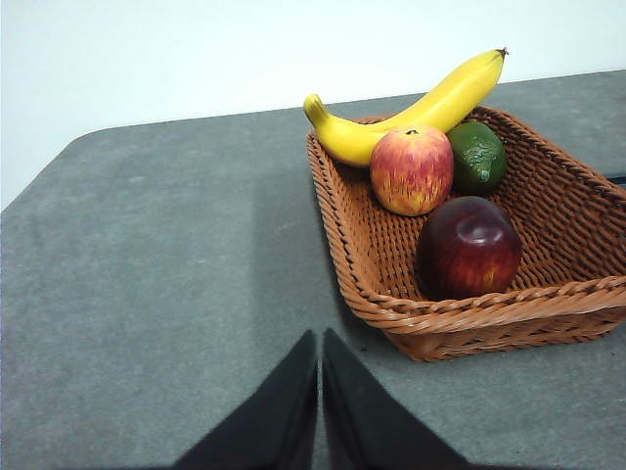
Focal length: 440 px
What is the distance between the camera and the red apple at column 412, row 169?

0.343 m.

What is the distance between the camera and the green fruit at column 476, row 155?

0.371 m.

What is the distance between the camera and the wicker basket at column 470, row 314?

0.207 m.

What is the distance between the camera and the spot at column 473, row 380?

0.249 m.

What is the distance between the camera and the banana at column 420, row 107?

0.406 m.

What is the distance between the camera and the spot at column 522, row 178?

0.372 m.

